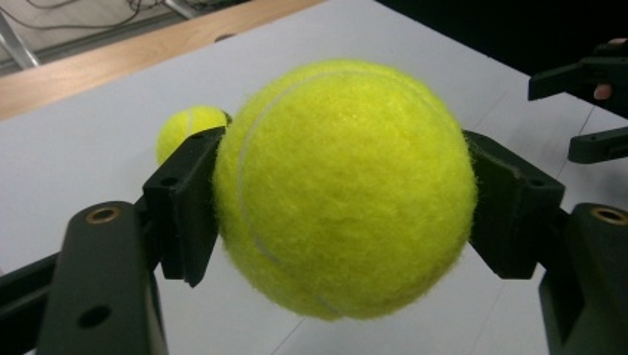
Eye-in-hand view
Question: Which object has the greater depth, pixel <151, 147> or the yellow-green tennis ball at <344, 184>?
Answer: pixel <151, 147>

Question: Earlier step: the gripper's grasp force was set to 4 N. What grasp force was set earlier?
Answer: 4 N

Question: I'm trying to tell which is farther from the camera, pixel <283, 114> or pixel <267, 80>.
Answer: pixel <267, 80>

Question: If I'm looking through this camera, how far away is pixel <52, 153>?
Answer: 26.2 centimeters

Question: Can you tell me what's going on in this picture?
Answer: A black gripper is holding a fuzzy yellow-green ball above a pale surface, with a second similar ball behind it and part of another black gripper at the right.

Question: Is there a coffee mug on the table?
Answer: No, there's no coffee mug in view.

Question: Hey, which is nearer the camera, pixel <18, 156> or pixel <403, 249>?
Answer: pixel <403, 249>

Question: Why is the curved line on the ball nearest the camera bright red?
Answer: The line on that ball isn't red; it's whitish.

